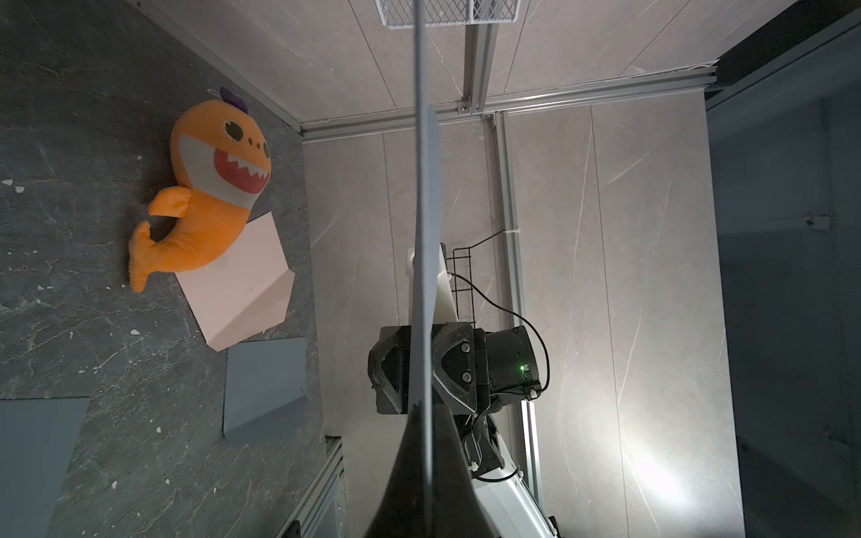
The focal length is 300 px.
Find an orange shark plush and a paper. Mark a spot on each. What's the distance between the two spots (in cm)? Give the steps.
Orange shark plush: pixel (219, 150), depth: about 34.8 cm
Paper: pixel (237, 290), depth: about 46.2 cm
Gap in the image plane: about 17.1 cm
Depth gap = 46.2 - 34.8 = 11.4 cm
Straight-line distance = sqrt(gap in the image plane^2 + depth gap^2) = sqrt(17.1^2 + 11.4^2) = 20.6 cm
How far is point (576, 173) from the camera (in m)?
0.721
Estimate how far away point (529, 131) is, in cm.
73.2
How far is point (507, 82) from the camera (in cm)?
65.4
